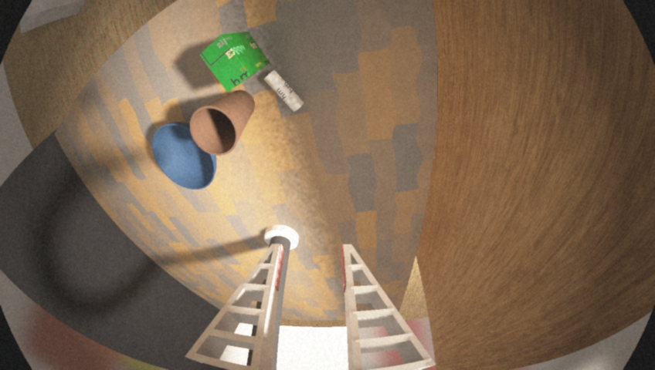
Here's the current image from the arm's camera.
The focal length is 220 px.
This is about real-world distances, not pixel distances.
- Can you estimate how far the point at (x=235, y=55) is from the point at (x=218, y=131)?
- About 0.133 meters.
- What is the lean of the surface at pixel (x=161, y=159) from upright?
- About 19°.
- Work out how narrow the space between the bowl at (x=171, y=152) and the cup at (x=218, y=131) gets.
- About 0.037 meters.
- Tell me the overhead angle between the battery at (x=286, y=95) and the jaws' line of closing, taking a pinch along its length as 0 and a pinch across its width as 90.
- About 52°.
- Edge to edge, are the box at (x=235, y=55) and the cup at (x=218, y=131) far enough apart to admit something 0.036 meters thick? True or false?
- False.
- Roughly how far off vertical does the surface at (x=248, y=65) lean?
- About 1°.
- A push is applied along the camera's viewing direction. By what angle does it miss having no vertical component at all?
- About 49°.
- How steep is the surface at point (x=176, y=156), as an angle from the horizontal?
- About 45°.
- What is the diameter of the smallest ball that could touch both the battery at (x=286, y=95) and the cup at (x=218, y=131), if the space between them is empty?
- About 0.038 meters.
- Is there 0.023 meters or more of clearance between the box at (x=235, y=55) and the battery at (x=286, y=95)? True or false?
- False.
